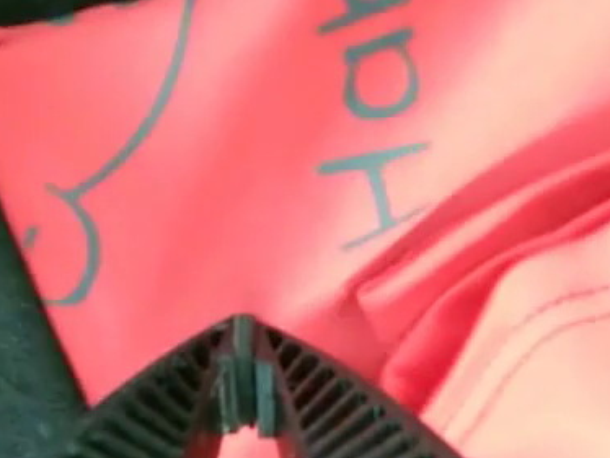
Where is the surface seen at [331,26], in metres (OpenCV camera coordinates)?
(0.006, -0.043, 0.158)

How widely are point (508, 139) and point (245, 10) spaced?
6.2 centimetres

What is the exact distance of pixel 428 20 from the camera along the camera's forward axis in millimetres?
156

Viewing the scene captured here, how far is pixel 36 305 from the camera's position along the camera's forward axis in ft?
0.563

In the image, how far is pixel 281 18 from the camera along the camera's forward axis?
0.159 m

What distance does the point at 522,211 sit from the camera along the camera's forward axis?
0.156 m

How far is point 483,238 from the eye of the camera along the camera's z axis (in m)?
0.157

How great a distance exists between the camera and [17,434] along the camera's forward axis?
0.588ft

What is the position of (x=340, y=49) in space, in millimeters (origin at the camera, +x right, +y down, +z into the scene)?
(7, -38, 158)

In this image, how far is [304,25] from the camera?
159 millimetres

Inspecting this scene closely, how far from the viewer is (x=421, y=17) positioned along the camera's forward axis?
156 mm
